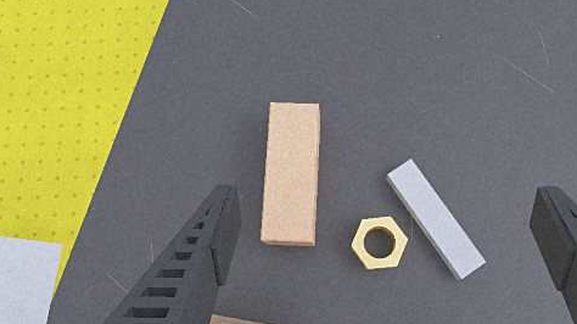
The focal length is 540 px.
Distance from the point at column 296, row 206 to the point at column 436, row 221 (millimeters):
75
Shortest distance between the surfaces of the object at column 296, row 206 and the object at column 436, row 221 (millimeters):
38
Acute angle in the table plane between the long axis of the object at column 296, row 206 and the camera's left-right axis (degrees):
87
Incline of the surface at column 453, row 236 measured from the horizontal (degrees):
0
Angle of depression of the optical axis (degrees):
76
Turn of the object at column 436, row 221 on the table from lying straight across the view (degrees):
57
